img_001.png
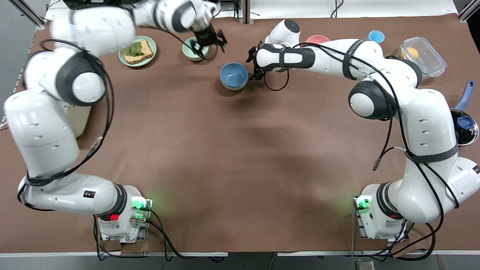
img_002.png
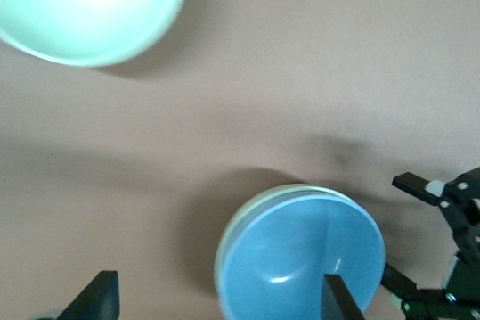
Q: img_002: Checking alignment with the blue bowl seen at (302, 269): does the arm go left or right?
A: Right
